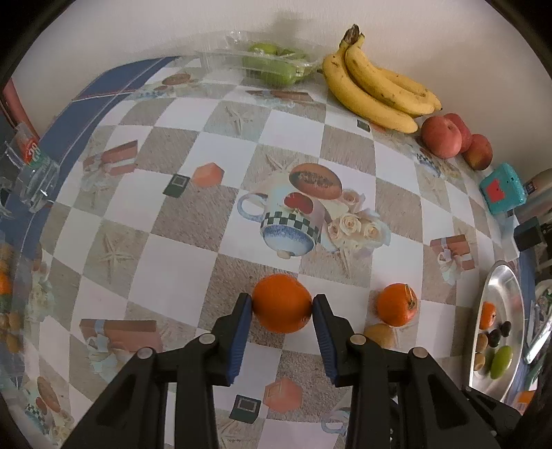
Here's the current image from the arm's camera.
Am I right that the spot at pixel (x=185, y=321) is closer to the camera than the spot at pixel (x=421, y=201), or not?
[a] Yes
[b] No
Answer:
[a]
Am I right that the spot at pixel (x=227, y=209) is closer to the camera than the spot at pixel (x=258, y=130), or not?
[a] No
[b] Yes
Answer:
[b]
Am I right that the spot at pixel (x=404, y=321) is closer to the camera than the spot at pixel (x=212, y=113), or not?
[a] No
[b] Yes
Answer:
[b]
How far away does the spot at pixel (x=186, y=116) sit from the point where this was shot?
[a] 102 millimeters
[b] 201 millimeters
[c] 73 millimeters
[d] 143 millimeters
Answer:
[b]
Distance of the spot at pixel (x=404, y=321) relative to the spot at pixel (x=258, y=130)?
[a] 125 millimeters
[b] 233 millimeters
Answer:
[b]
